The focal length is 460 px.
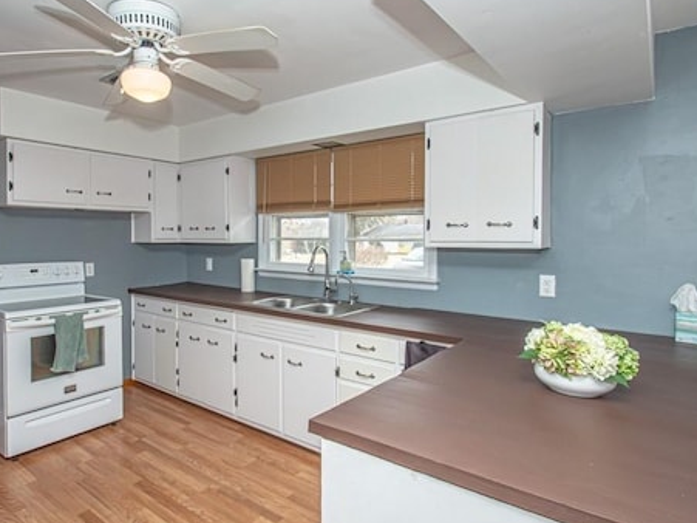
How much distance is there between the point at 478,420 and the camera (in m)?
1.27

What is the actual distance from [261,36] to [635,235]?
78.9 inches

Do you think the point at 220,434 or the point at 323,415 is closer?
the point at 323,415

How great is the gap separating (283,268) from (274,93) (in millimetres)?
1419

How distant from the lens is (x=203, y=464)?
2.65 metres

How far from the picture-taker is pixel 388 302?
3.22 meters

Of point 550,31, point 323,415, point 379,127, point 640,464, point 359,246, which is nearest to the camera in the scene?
point 640,464

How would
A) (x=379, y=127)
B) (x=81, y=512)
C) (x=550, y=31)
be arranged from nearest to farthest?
(x=550, y=31) → (x=81, y=512) → (x=379, y=127)

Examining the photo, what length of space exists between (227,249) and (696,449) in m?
3.58

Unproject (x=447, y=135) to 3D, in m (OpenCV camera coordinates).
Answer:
(0.53, -0.70, 2.59)

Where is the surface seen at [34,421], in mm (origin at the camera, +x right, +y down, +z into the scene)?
(-1979, 1007, 2673)

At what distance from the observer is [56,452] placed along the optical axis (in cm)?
270

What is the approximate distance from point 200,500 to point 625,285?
241 centimetres

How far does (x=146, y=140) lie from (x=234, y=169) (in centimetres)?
80

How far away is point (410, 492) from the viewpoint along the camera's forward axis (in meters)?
1.11

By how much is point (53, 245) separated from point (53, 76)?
1422 millimetres

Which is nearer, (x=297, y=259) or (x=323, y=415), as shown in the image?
(x=323, y=415)

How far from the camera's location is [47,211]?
3344 mm

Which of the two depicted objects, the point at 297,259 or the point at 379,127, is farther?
the point at 297,259

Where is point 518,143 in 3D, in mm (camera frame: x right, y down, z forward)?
(840, -599, 2414)

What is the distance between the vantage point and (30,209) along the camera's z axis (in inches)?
128

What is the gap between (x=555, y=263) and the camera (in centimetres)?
263

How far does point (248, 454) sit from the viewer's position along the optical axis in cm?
280
